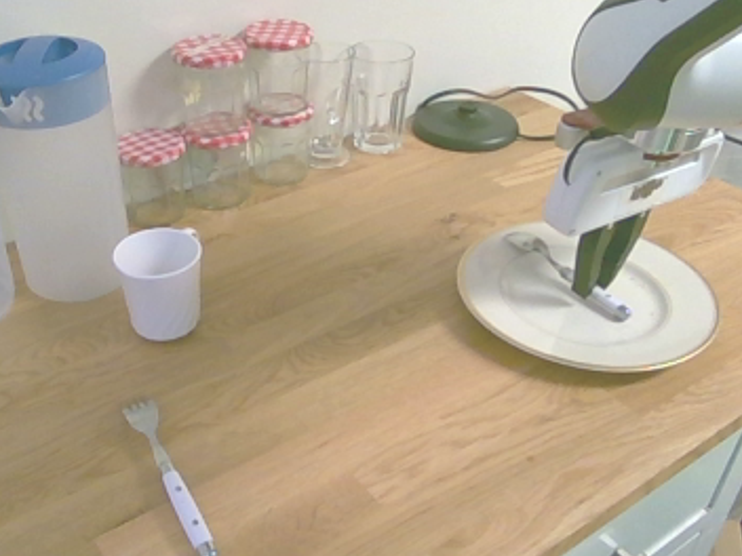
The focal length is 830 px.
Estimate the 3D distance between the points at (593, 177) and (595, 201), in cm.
2.9
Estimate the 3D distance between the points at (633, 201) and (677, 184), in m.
0.062
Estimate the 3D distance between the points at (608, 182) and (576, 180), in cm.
3.8
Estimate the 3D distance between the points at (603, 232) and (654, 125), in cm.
19.8
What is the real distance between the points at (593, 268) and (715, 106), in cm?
25.4
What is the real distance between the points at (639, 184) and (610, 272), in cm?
11.0
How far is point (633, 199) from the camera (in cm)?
74.7
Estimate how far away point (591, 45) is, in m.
0.580
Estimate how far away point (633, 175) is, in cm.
73.0
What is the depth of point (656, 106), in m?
0.562
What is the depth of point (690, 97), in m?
0.561
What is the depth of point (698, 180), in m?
0.793
